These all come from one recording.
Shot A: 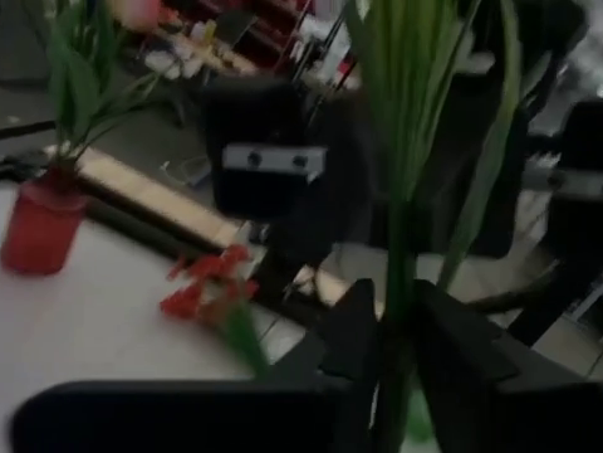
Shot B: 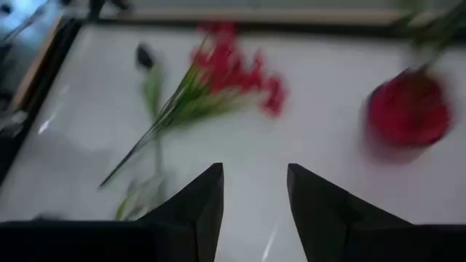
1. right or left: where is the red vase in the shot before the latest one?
left
